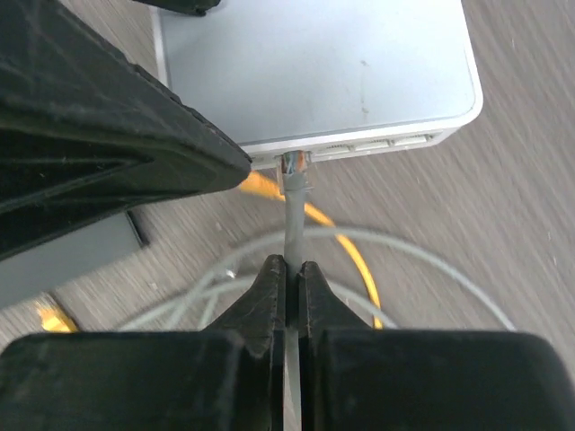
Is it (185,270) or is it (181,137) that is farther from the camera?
(185,270)

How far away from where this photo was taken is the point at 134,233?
8.95 inches

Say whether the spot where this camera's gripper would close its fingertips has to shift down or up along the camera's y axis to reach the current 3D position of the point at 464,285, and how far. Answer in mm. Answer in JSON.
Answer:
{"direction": "down", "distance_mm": 33}

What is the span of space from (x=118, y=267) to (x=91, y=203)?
0.177 metres

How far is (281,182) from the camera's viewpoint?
0.420 feet

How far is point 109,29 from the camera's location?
245 millimetres

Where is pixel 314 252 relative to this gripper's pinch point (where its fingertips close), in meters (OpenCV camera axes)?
(0.017, 0.006, 0.122)

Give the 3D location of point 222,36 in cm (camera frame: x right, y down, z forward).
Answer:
(-2.0, -5.5, 12.0)

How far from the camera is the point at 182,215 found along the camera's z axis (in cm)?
25.5

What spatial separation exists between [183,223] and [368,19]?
17.6cm

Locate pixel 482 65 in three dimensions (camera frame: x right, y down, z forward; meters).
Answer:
(0.148, -0.113, 0.289)

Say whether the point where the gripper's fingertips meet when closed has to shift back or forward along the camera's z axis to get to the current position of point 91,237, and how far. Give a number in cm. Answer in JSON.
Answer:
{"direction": "forward", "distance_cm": 7.4}

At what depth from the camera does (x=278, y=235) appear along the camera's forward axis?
26.6 cm

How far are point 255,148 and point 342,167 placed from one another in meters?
0.164

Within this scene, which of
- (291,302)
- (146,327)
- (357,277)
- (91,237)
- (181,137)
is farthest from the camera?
(357,277)

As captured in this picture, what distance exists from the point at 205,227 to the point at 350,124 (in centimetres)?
16.2

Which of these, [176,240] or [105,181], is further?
[176,240]

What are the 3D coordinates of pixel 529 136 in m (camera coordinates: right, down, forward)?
(0.190, -0.062, 0.297)

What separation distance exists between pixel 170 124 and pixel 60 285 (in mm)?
196

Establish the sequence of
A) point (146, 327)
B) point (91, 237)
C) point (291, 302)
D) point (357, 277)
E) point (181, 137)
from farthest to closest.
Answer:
point (357, 277) > point (146, 327) > point (91, 237) > point (291, 302) > point (181, 137)

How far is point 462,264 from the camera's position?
0.290m

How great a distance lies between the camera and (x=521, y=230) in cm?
29.8

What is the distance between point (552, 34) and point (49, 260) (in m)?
0.389

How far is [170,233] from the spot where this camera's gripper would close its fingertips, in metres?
0.131

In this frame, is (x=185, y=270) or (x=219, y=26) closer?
(x=219, y=26)

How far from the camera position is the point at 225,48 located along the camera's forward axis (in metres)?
0.120

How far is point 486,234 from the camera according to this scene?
0.961 feet
